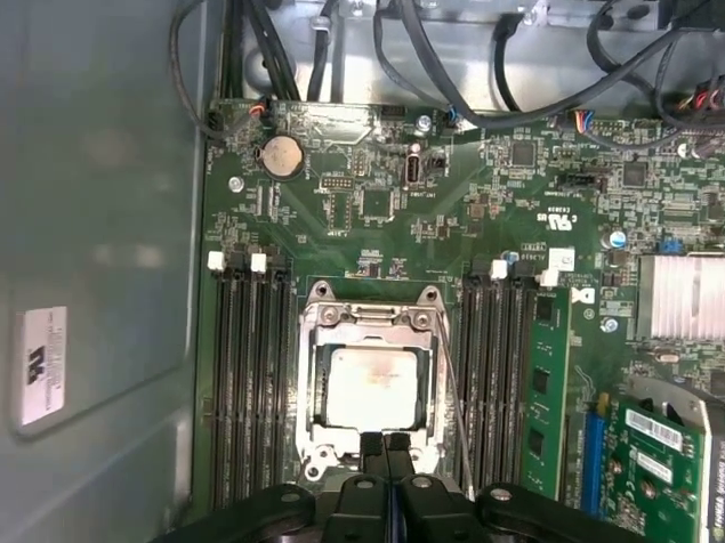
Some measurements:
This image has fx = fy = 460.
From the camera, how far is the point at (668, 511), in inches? Approx. 6.9 in.
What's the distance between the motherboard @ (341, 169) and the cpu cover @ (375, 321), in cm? Approx. 7.9 cm.
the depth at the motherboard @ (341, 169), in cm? Approx. 23.2 cm.
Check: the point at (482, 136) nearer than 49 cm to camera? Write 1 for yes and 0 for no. 1
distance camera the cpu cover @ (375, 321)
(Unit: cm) Approx. 22.6 cm.
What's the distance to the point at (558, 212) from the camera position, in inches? Approx. 9.2 in.
